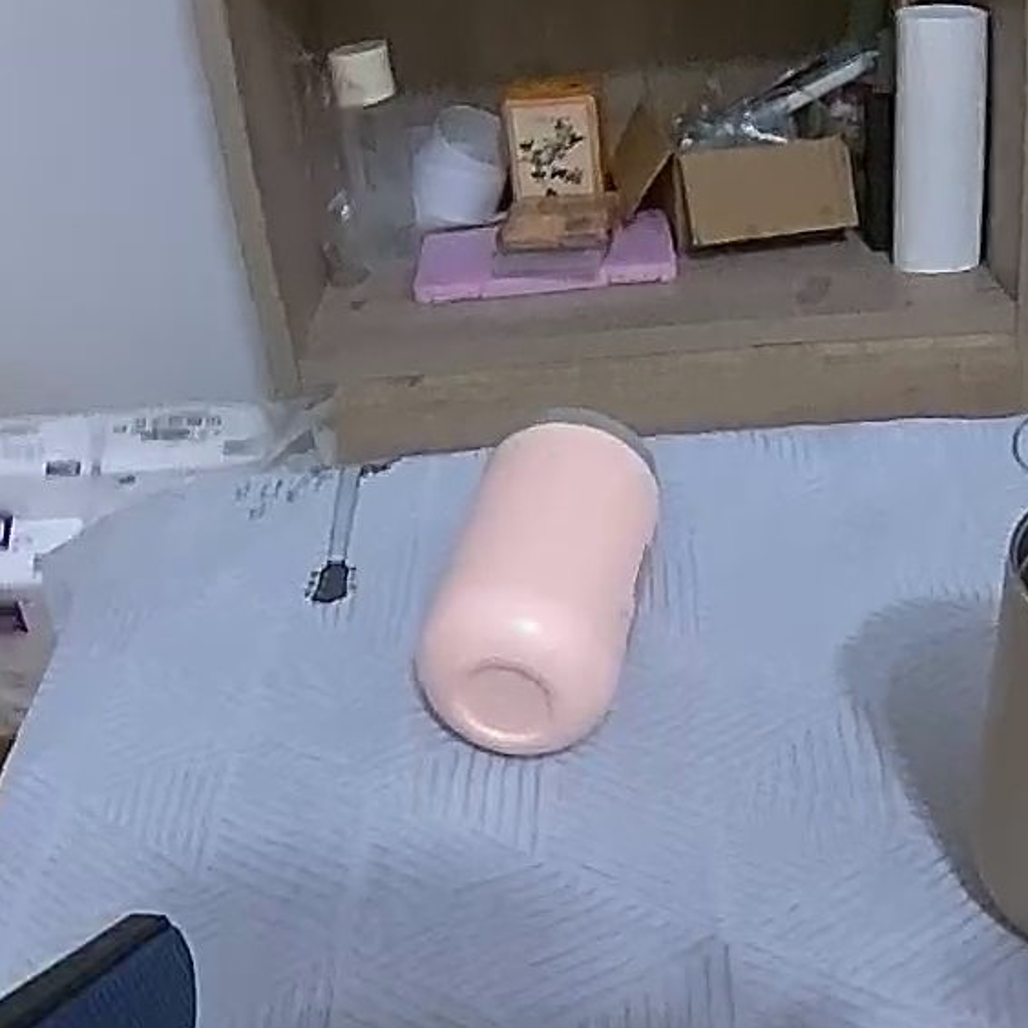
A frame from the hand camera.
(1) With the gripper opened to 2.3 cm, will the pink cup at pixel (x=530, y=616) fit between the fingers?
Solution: Nope.
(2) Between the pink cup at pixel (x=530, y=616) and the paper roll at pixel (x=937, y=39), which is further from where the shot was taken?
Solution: paper roll
